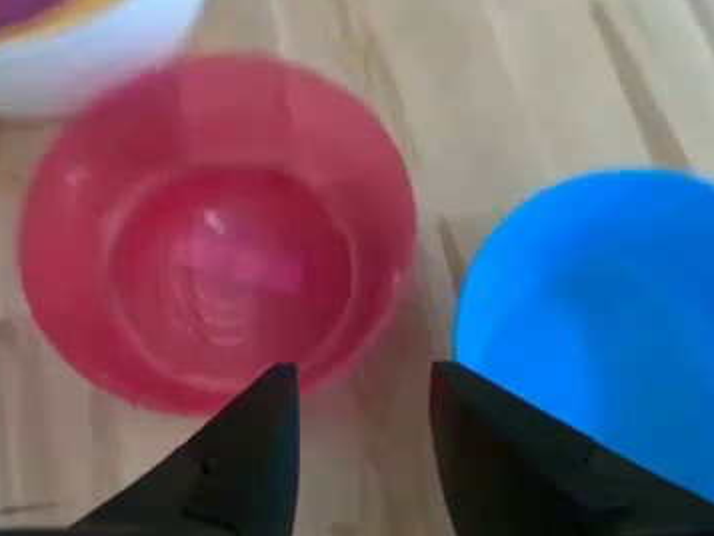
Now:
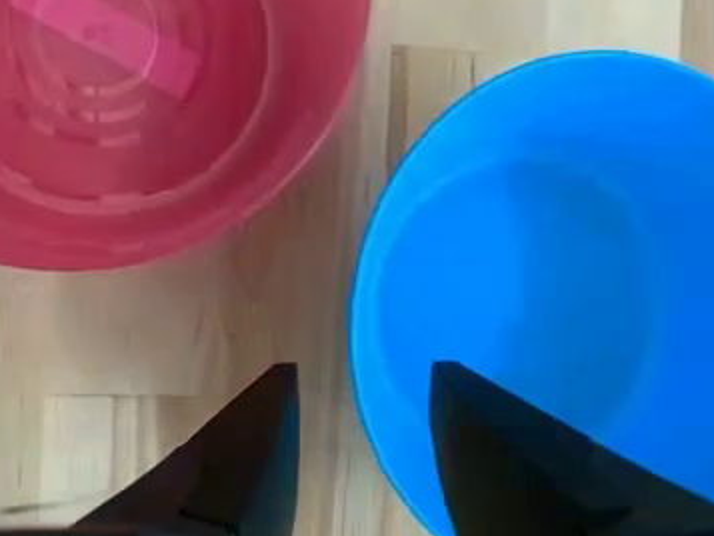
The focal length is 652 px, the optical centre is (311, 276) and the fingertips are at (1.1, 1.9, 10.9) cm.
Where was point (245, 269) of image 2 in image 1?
[372, 406]
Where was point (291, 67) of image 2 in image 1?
[368, 249]
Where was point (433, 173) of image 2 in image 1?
[494, 296]
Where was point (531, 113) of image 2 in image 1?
[551, 231]
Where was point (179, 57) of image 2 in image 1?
[286, 263]
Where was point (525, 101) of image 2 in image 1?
[544, 222]
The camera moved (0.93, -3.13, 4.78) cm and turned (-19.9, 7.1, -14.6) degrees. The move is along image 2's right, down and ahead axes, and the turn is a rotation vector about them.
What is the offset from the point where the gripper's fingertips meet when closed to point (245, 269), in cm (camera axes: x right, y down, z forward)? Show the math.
Match in image 1: (372, 406)
Lens distortion: small
Corrected for the turn = (372, 406) rotated by (19.9, -7.1, 14.6) degrees = (285, 180)
Disparity in y = 180 − 269 = -89 px
Pixels from centre = 180 − 276 = -96 px
Depth = (focal length × move down − pixels from centre × move ahead) / disparity = (652 × (-3.13) − (-96) × 4.78) / (-89) = (-2040.76 − (-458.88)) / (-89) = -1581.88 / (-89) = 17.8 cm
Right of the camera = (x − centre x) × depth / focal length = (245 − 311) × 17.8 / 652 = -1.8 cm
Down from the camera = (y − centre y) × depth / focal length = (269 − 276) × 17.8 / 652 = -0.2 cm
Offset = (right, down, depth) − fingertips = (-1.8, -0.2, 17.8) − (1.1, 1.9, 10.9) = (-2.9, -2.1, 6.9) cm
Between the fingers? no
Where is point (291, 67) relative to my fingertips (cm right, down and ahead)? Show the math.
Match in image 1: (368, 249)
Lens distortion: small
Corrected for the turn = (368, 249) rotated by (19.9, -7.1, 14.6) degrees = (324, 18)
Disparity in y = 18 − 67 = -49 px
Pixels from centre = 18 − 276 = -258 px
Depth = (focal length × move down − pixels from centre × move ahead) / disparity = (652 × (-3.13) − (-258) × 4.78) / (-49) = (-2040.76 − (-1233.24)) / (-49) = -807.52 / (-49) = 16.5 cm
Right of the camera = (x − centre x) × depth / focal length = (291 − 311) × 16.5 / 652 = -0.5 cm
Down from the camera = (y − centre y) × depth / focal length = (67 − 276) × 16.5 / 652 = -5.3 cm
Offset = (right, down, depth) − fingertips = (-0.5, -5.3, 16.5) − (1.1, 1.9, 10.9) = (-1.6, -7.2, 5.6) cm
Between the fingers? no
